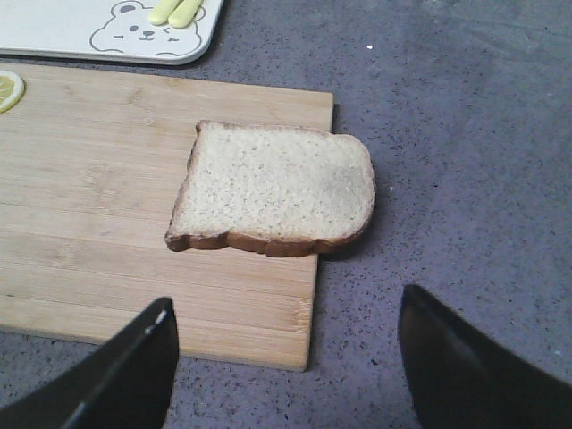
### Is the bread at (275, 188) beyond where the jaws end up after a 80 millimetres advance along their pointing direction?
yes

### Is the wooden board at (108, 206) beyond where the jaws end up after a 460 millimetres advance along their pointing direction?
no

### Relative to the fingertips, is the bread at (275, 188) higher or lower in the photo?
The bread at (275, 188) is higher in the photo.

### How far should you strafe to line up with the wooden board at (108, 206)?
It comes to 0.133 metres to the left.

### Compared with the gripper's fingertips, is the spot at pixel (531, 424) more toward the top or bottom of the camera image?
The spot at pixel (531, 424) is nearer the bottom of the camera image than the gripper's fingertips.

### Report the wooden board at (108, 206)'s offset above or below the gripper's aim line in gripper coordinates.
You'd move 0.044 metres down.

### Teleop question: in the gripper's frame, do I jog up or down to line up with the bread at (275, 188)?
Shift down.

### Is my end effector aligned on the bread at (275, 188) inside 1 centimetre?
no

